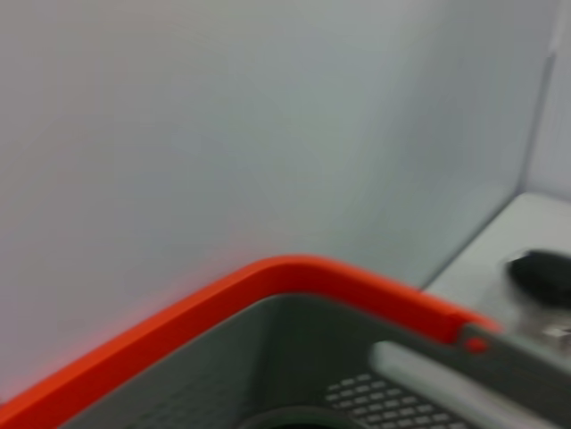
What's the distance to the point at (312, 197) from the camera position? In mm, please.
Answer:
371 millimetres.
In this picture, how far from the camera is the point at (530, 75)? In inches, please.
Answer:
26.2 inches.
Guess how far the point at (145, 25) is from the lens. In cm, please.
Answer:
23.0 centimetres.
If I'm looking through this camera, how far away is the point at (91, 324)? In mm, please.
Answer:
260 millimetres.
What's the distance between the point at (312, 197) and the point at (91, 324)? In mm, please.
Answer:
171 millimetres.
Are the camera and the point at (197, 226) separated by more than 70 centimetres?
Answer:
No.
